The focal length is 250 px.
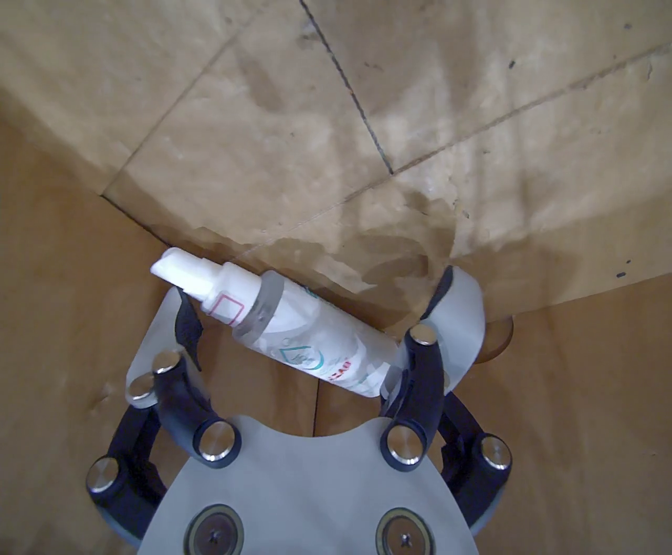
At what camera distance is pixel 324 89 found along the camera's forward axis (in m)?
0.073

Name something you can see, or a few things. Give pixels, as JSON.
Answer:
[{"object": "white spray bottle", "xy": [293, 337]}]

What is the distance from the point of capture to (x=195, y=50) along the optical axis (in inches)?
2.63

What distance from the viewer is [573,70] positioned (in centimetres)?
6.2

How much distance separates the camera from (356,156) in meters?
0.088

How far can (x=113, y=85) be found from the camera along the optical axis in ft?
0.241

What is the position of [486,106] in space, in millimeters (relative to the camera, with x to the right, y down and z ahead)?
(50, -49, 72)

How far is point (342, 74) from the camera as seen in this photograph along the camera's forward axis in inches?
2.74

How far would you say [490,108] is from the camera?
0.072 metres

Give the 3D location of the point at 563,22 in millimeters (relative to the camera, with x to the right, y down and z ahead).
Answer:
(63, -64, 55)

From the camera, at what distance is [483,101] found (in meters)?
0.071
